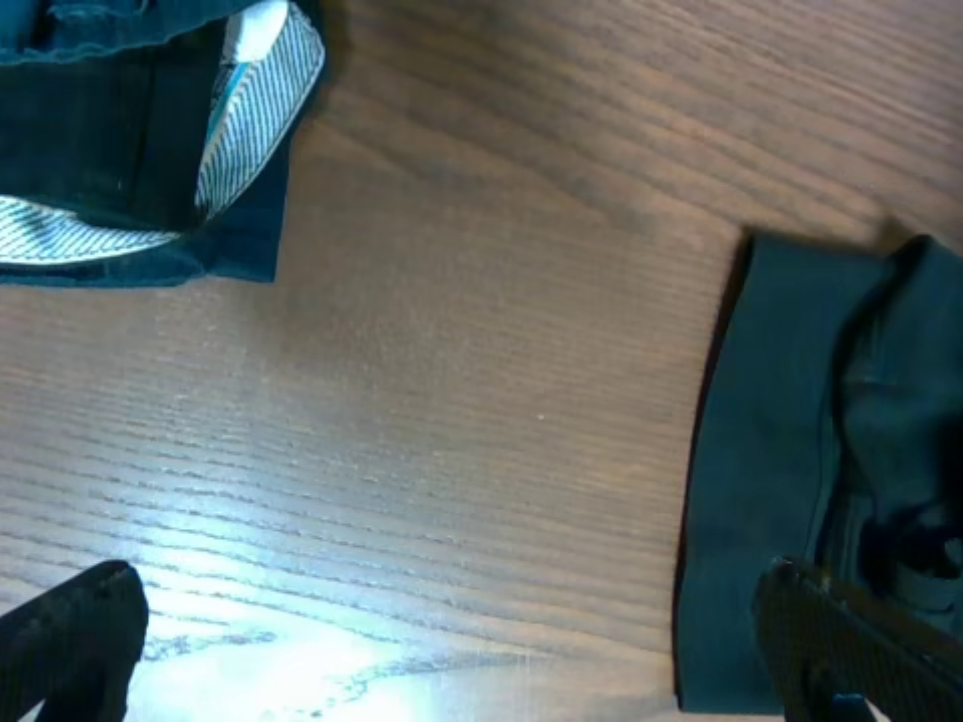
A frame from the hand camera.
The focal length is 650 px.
### quick check: the cloth at column 891, row 458 left or right of the tool tip
Pretty sure it's right.

### What is the projected distance from the fingertips to the cloth at column 891, row 458 along the approach direction?
7.1 inches along the approach axis.

